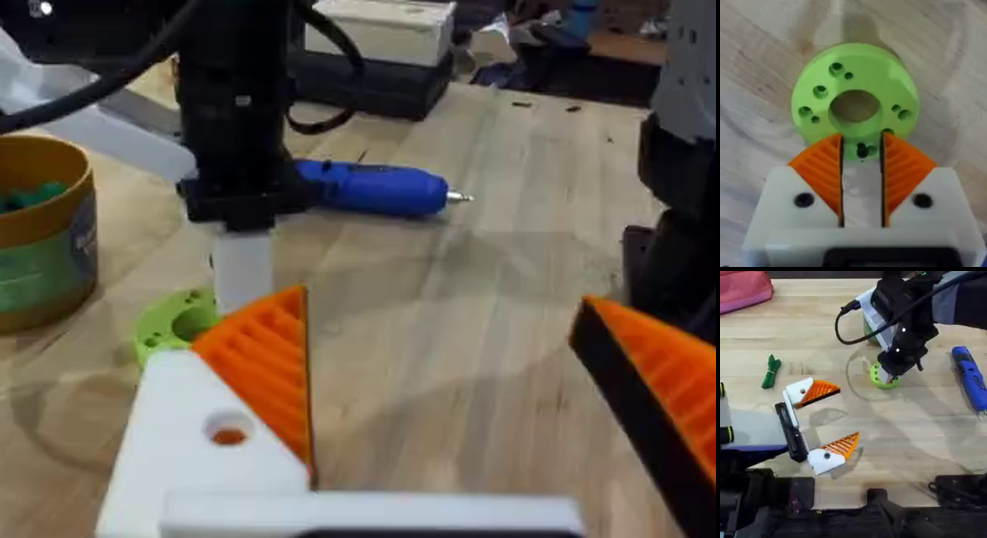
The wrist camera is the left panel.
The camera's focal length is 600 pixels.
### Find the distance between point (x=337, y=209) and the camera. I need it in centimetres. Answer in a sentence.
Point (x=337, y=209) lies at roughly 59.1 centimetres from the camera.

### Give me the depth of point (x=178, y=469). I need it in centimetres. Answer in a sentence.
The depth of point (x=178, y=469) is 12.1 centimetres.

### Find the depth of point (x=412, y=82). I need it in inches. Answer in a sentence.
Point (x=412, y=82) has a depth from the camera of 30.7 inches.

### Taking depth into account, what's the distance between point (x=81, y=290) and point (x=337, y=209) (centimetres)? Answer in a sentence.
Measured in 3D, the distance from point (x=81, y=290) to point (x=337, y=209) is 25.8 centimetres.

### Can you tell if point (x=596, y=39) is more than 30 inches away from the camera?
yes

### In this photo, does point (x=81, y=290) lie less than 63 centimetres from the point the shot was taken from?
yes

